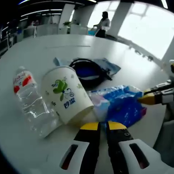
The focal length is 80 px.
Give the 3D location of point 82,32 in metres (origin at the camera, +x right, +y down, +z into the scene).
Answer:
(-0.152, -1.149, 1.324)

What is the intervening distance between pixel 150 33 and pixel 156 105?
95.13 inches

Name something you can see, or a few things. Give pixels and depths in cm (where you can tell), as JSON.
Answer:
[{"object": "white bench", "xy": [21, 54]}, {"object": "clear plastic water bottle", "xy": [32, 105]}, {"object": "white paper cup", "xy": [66, 94], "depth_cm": 9.7}, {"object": "blue packet", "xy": [123, 105], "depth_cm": 14.3}]

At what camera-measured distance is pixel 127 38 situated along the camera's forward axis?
1894 millimetres

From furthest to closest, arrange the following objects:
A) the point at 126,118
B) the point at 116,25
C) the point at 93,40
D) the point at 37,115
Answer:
the point at 116,25
the point at 93,40
the point at 126,118
the point at 37,115

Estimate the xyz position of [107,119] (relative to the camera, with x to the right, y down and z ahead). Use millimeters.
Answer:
(35, 57, 123)

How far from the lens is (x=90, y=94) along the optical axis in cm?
15.1

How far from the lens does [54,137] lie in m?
0.099

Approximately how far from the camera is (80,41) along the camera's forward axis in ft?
1.800

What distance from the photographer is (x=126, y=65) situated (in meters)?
0.370

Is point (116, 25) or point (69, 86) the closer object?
point (69, 86)

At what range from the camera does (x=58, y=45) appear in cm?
40.8

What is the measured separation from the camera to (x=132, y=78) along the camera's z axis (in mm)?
279

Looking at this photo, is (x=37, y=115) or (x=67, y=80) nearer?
(x=37, y=115)

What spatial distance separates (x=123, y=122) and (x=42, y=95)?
14.7 cm

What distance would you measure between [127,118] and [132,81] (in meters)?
0.187

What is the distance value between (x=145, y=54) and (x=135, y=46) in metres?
0.392

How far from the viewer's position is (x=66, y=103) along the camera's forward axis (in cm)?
9.2
